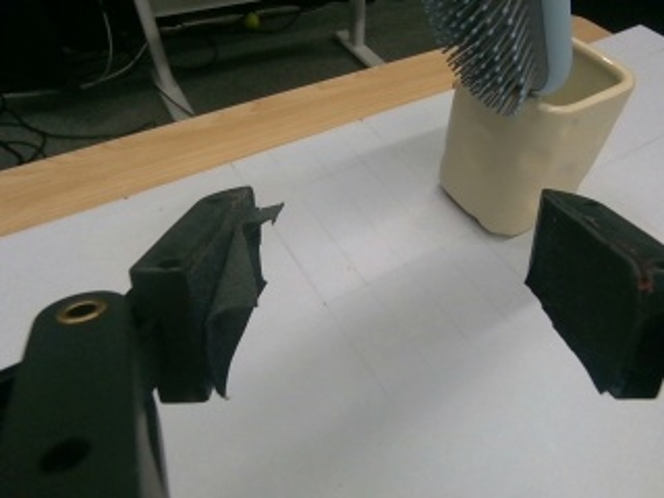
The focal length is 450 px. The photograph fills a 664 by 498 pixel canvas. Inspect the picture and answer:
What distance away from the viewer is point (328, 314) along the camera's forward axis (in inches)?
10.81

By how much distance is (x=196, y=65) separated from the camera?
1.754 m

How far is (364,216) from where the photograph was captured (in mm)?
324

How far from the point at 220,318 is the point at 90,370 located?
0.028 metres

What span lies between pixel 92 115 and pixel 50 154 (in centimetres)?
20.5

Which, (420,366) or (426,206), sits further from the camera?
(426,206)

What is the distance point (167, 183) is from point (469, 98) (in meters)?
0.225

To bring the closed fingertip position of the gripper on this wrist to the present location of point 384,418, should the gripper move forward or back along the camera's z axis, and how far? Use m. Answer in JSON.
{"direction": "forward", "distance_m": 0.127}

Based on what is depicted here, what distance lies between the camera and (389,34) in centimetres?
193.8

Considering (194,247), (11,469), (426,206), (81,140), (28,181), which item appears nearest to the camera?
(11,469)

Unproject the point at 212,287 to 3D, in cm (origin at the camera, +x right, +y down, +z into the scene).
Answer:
(-2.2, 0.7, 8.7)

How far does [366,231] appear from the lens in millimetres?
316

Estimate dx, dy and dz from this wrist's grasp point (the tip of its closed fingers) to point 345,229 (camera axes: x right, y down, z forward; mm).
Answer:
(-5, -9, 210)

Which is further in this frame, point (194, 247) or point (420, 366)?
point (420, 366)

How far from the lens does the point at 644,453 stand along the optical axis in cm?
21.7

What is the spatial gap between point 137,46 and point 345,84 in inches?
60.02

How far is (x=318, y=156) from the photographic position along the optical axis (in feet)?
1.201

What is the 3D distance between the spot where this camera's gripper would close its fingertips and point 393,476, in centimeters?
15.9

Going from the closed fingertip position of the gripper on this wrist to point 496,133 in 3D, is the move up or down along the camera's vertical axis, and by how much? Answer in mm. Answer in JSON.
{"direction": "up", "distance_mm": 63}

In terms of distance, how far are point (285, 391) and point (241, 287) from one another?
0.161 metres

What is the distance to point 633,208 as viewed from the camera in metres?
0.326

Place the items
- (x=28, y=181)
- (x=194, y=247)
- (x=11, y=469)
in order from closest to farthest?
(x=11, y=469)
(x=194, y=247)
(x=28, y=181)

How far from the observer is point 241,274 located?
99mm

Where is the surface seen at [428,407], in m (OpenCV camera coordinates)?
(0.052, 0.085, 0.236)

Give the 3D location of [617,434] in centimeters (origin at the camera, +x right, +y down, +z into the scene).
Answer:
(15.1, 9.8, 22.4)

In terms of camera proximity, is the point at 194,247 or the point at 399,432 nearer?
the point at 194,247

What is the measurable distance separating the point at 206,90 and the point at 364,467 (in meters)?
1.642
